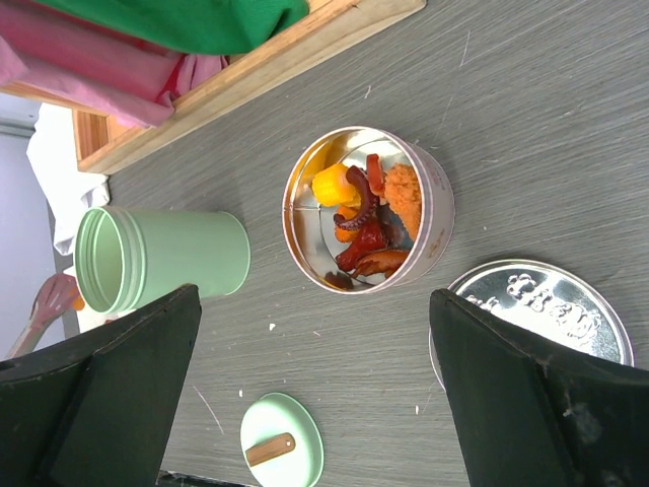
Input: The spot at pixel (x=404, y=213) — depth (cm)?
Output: Roughly 32.4 cm.
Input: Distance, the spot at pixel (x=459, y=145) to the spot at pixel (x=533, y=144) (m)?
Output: Roughly 0.056 m.
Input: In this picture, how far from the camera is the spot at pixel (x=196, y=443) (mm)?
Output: Roughly 558 mm.
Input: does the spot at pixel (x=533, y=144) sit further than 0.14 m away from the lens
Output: Yep.
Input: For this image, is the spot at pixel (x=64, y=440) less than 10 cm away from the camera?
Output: Yep.
